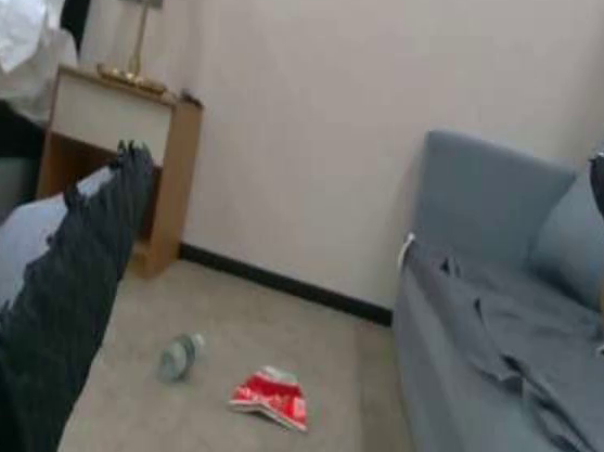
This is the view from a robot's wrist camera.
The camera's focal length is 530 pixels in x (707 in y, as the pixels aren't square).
The longest visible dimension of the red-and-white packet at (272, 395) is 0.148 m.
The scene depth at the red-and-white packet at (272, 395) is 1.163 m.
From where the picture was taken, the bottle at (179, 357) is about 1.163 m away.
